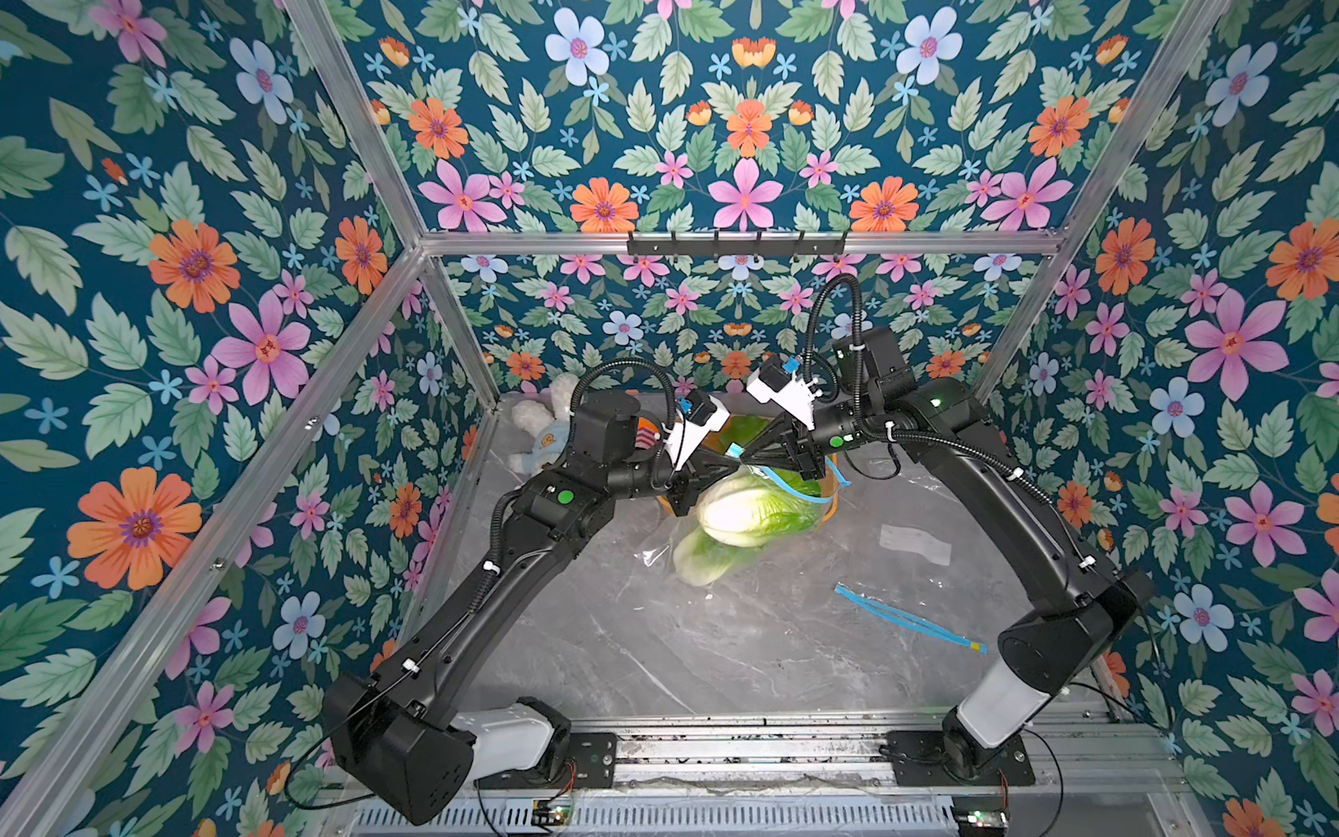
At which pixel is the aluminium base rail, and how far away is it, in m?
(1144, 756), 0.767 m
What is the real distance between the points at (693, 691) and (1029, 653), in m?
0.518
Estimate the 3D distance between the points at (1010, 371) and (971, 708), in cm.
79.4
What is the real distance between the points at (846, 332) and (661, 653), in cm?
76.6
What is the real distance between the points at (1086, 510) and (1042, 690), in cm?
59.8
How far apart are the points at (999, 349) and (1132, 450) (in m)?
0.383
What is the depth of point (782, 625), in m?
0.884
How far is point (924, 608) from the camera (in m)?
0.894
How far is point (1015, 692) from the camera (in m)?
0.547
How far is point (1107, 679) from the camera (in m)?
0.877
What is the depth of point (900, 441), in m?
0.515
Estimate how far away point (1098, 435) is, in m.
0.902
